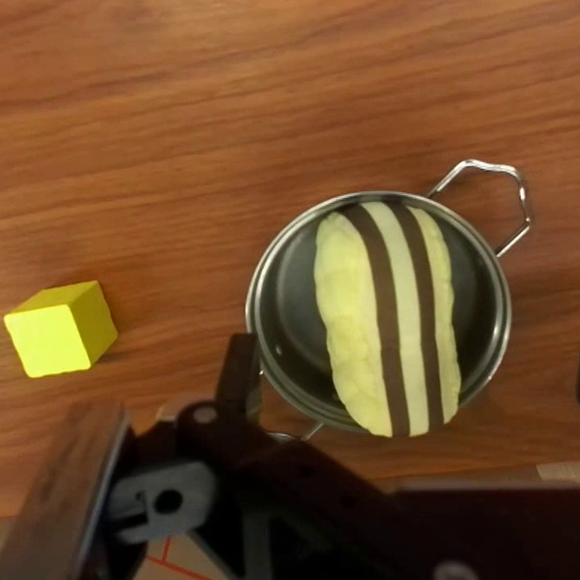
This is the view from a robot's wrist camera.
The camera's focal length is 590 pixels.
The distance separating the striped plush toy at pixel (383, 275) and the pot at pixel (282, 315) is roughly 7.6 centimetres.
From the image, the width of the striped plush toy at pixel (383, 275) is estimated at 4.4 centimetres.
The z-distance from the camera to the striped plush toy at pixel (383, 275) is 19.3 centimetres.
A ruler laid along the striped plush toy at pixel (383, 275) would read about 8.4 centimetres.
